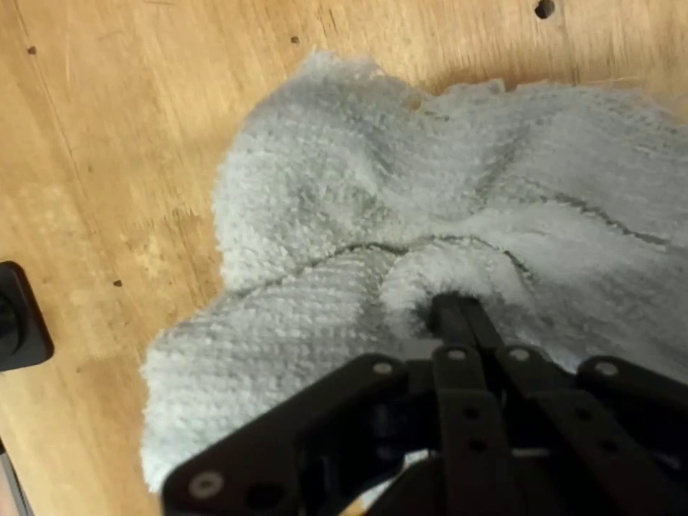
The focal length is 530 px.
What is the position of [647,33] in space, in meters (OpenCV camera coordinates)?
(0.152, -0.113, 0.260)

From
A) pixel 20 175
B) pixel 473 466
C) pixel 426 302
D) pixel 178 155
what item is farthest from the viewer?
pixel 20 175

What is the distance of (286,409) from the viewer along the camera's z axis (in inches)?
4.14

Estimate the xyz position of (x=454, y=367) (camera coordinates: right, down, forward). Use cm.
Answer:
(2.6, 2.5, 12.1)

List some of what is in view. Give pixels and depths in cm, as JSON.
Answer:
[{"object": "white towel", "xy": [459, 201], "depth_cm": 16.5}]

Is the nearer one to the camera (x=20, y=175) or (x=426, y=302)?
(x=426, y=302)

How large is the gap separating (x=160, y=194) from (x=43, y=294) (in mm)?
122

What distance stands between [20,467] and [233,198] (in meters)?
0.39

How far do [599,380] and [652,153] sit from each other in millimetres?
77

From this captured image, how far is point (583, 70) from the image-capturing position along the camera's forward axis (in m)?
0.27

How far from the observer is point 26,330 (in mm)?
379

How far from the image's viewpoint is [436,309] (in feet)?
0.51

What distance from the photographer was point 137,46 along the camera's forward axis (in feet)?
1.05

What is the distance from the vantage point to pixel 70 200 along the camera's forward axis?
355 mm

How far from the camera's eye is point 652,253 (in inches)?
6.02

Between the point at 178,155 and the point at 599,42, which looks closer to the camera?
the point at 599,42

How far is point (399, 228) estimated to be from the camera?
169mm

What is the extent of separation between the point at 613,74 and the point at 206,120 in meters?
0.23
